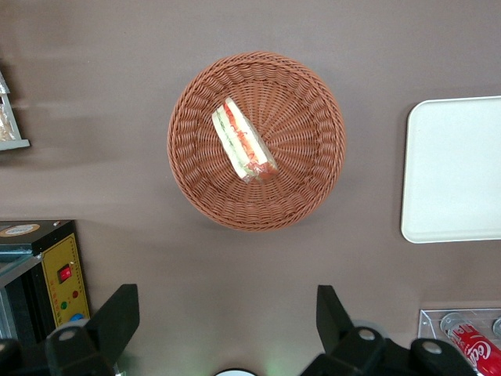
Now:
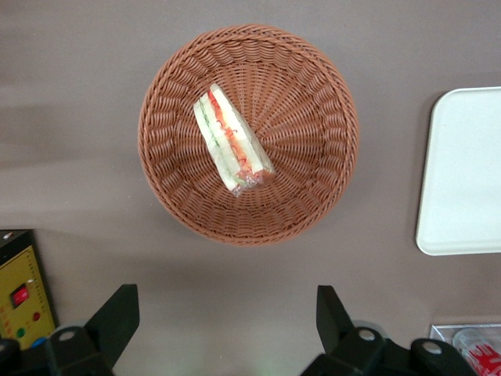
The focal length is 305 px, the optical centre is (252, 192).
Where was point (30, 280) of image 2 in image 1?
[71, 262]
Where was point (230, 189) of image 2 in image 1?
[241, 177]
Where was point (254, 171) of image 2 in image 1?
[260, 162]
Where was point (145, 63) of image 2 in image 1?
[173, 82]
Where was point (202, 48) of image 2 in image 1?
[219, 70]
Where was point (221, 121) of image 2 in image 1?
[234, 125]
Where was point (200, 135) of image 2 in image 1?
[216, 139]
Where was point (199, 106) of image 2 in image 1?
[216, 115]
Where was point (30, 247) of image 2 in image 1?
[73, 235]
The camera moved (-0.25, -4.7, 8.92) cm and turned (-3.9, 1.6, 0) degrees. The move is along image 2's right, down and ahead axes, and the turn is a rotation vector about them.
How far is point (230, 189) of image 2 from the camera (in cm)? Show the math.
Same point in image 1: (241, 177)
Lens distortion: small
Without the rotation = (241, 177) rotated by (3.9, -1.6, 0) degrees = (232, 156)
Shift in y = 156 - 189 = -33 px
Pixels from centre = 156 - 192 = -36 px
Depth = (focal length × move down - pixels from centre × move ahead) / shift = (305 × (-4.7) - (-36) × 8.92) / (-33) = (-1433.5 - (-321.12)) / (-33) = -1112.38 / (-33) = 33.7 cm
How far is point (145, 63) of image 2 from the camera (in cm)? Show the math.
Same point in image 1: (173, 82)
Lens distortion: small
Without the rotation = (173, 82) rotated by (3.9, -1.6, 0) degrees = (162, 57)
Shift in x = 162 - 145 = 17 px
Pixels from centre = 162 - 252 = -90 px
Depth = (focal length × move right - pixels from centre × move ahead) / shift = (305 × (-0.25) - (-90) × 8.92) / 17 = (-76.25 - (-802.8)) / 17 = 726.55 / 17 = 42.7 cm
